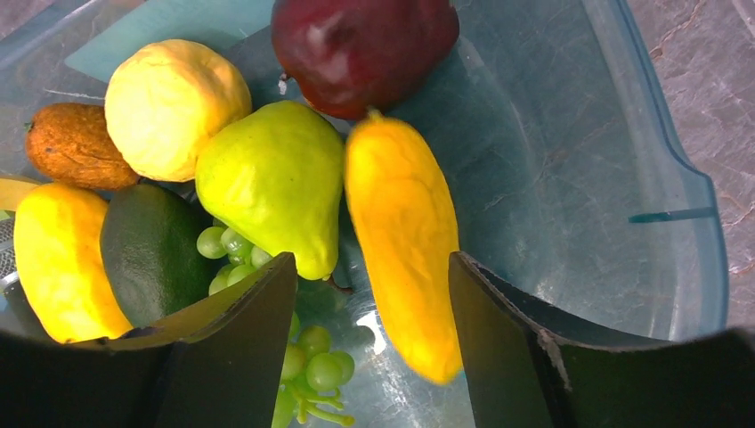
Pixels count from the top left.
Q1. Give me the side offset to the orange-yellow fruit @ (401,232), measured from the fingertips.
A1. Right: 1.2cm

Q2. If we only count the gripper's forward direction, how far is the orange-yellow fruit @ (401,232) from the fingertips?
A2. 1.7cm

